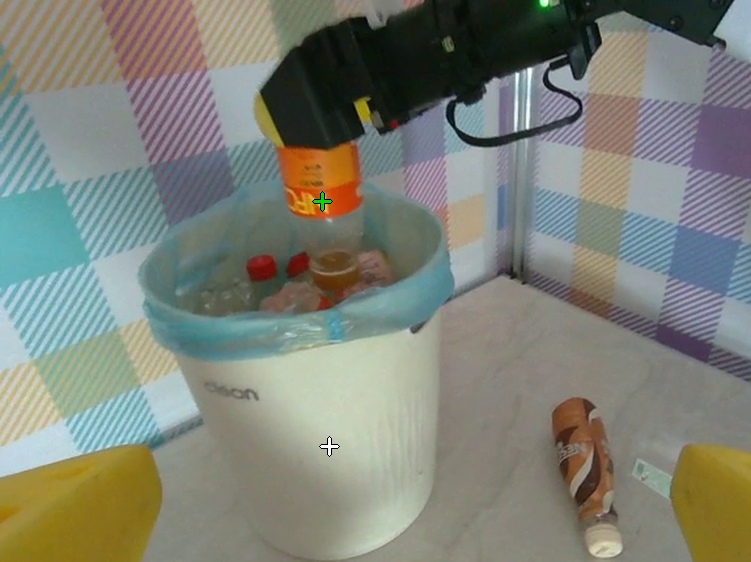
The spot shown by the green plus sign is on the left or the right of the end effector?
I'd say left.
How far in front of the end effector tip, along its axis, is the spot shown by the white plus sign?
0.253 m in the pointing direction.
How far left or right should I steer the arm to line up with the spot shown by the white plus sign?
My estimate is 0.068 m to the left.
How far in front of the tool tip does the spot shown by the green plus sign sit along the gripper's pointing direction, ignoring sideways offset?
0.273 m along the approach axis.
